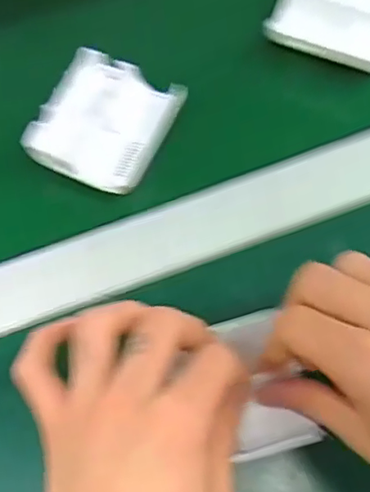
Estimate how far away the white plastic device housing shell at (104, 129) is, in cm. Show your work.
Edges: (132, 64), (70, 179)
True size ≈ 8.2 cm
Size in pixels = √((132 − 70)² + (179 − 64)²) = 131 px
Focal length ≈ 570 px
Distance = focal length × true size ÷ size in pixels = 570 × 8.2 ÷ 131 = 35.7 cm
